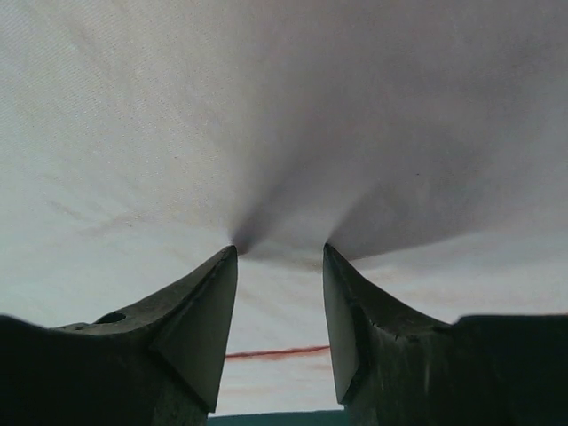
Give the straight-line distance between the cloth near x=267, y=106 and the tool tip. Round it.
7 centimeters from the fingertips.
